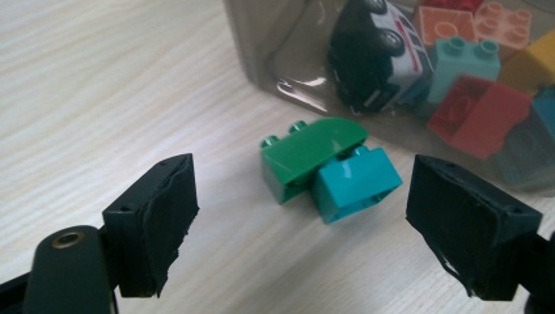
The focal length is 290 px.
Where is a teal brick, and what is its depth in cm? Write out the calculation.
Location: (356, 182)
Endpoints: (316, 202), (391, 161)
Size in the image = √((391 - 316)² + (202 - 161)²) = 85 px
Physical size ≈ 3.9 cm
Depth = focal length × physical size / size in the image = 290 × 3.9 / 85 = 13.3 cm
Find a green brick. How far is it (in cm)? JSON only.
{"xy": [308, 153], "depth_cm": 12.7}
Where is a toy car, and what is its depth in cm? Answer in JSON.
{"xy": [376, 52], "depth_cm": 13.6}
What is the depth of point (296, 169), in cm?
12.4
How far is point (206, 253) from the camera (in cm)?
13.8
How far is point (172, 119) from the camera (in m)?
0.170
